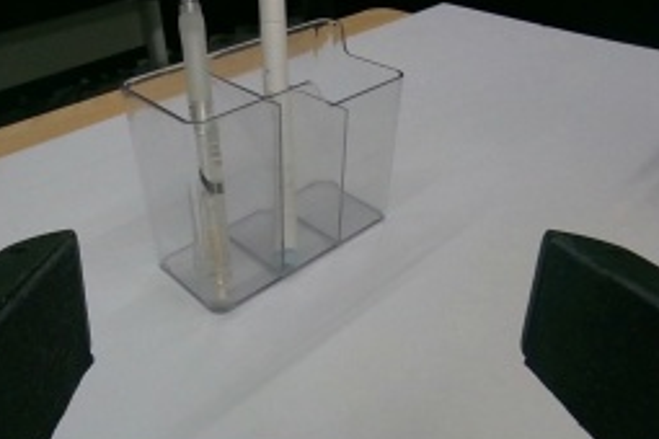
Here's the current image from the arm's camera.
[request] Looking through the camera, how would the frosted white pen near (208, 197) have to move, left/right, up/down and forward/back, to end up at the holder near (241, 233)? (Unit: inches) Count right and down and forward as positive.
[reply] +0.5, +0.5, +0.8
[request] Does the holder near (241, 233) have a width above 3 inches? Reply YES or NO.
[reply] YES.
